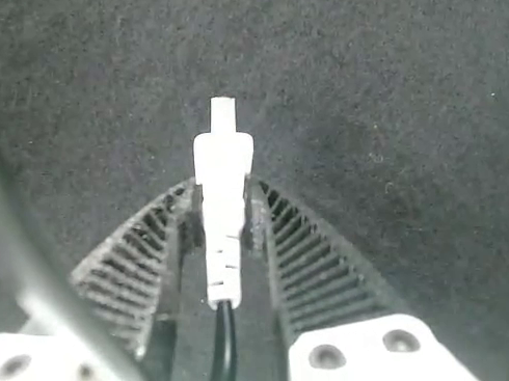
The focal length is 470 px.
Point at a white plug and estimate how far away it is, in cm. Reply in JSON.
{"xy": [221, 157], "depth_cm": 12.9}
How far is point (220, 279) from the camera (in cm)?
12.4
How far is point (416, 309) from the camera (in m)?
0.180
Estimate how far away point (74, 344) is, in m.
0.071
